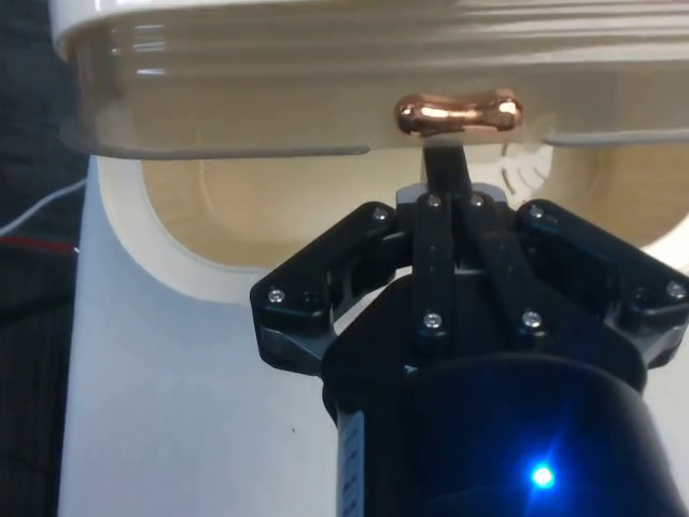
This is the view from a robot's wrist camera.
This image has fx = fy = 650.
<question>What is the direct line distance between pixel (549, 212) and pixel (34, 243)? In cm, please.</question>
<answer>134 cm or so.</answer>
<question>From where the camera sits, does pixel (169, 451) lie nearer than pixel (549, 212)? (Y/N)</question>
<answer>N</answer>
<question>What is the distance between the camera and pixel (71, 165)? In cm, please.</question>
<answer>It's roughly 132 cm from the lens.</answer>
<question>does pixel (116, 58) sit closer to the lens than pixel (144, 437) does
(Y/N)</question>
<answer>Y</answer>
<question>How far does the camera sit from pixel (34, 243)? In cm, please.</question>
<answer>Around 133 cm.</answer>
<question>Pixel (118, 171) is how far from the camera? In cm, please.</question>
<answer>35 cm or so.</answer>
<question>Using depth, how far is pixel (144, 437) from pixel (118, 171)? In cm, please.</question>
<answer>Around 25 cm, point to point.</answer>
